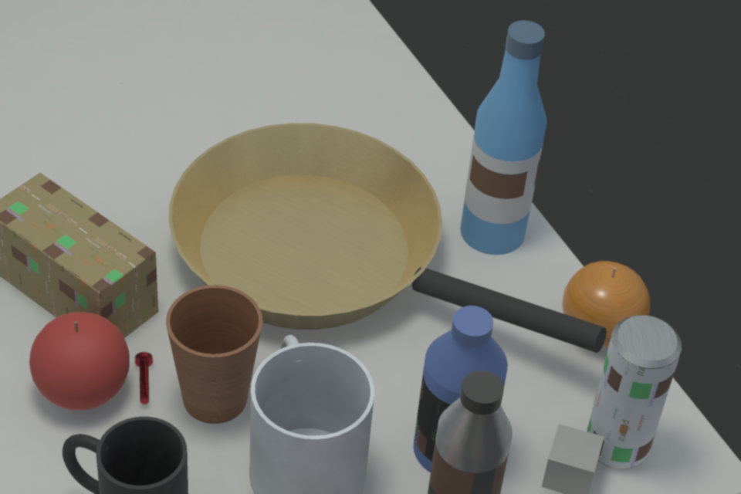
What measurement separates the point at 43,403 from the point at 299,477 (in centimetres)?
24.1

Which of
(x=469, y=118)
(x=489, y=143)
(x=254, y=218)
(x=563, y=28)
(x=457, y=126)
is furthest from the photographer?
(x=563, y=28)

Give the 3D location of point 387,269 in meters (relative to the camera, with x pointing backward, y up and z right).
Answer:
(-1.423, -0.020, 0.015)

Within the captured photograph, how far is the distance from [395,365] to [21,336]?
0.316m

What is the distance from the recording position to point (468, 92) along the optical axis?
254.6 cm

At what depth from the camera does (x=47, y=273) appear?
4.358 feet

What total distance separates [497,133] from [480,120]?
21 millimetres

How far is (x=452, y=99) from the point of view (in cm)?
253.1

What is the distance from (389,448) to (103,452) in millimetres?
241

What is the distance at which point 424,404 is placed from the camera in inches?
48.65

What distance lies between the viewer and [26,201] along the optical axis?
53.23 inches

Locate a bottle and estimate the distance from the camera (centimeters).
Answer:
[472, 440], 114.4 centimeters

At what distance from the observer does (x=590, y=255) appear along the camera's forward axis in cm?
230.9

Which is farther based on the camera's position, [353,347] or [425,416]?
[353,347]

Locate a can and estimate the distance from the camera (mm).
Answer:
(634, 389), 1216 mm

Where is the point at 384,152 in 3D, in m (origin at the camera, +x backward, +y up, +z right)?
(-1.477, 0.087, 0.013)

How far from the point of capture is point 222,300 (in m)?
1.278

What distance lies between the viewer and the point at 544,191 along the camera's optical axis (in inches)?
94.39
